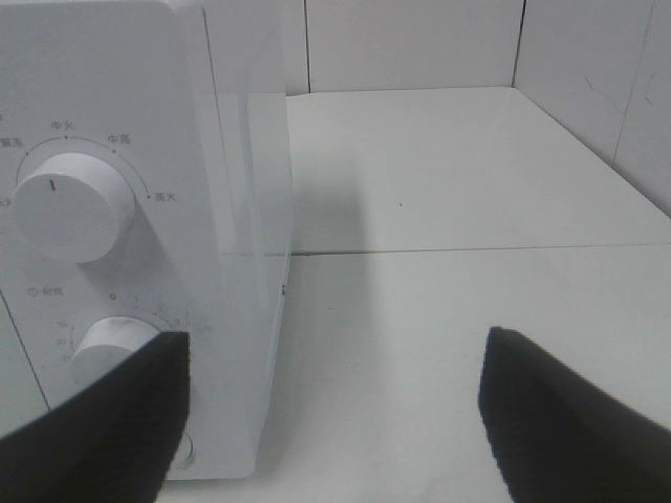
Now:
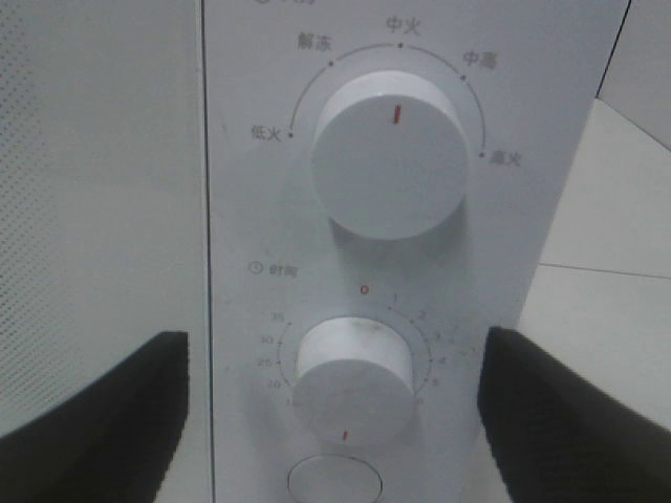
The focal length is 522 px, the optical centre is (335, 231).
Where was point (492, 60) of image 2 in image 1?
[126, 138]
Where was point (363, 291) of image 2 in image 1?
[112, 298]
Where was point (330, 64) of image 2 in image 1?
[27, 154]
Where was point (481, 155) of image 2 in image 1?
[148, 197]
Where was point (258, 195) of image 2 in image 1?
[15, 243]
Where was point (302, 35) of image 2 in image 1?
[2, 139]
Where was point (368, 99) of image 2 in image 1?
[32, 178]
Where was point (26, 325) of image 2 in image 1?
out of view
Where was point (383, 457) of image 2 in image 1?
hidden
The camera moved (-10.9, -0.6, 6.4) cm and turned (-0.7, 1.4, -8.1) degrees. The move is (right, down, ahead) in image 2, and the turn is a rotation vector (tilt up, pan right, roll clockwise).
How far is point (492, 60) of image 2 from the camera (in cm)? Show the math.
In image 1: (126, 138)
Lens distortion: small
Without the rotation = (126, 138) rotated by (0.7, -1.4, 8.1) degrees = (126, 101)
Parallax in x = 126 − 492 = -366 px
Pixels from centre = 126 − 335 = -209 px
Depth = (focal length × move right − pixels from centre × move ahead) / parallax = (522 × (-10.9) − (-209) × 6.4) / (-366) = (-5689.8 − (-1337.6)) / (-366) = -4352.2 / (-366) = 11.9 cm
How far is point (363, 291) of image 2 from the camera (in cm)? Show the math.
In image 1: (112, 298)
Lens distortion: small
Without the rotation = (112, 298) rotated by (0.7, -1.4, 8.1) degrees = (90, 259)
Parallax in x = 90 − 363 = -273 px
Pixels from centre = 90 − 335 = -245 px
Depth = (focal length × move right − pixels from centre × move ahead) / parallax = (522 × (-10.9) − (-245) × 6.4) / (-273) = (-5689.8 − (-1568)) / (-273) = -4121.8 / (-273) = 15.1 cm
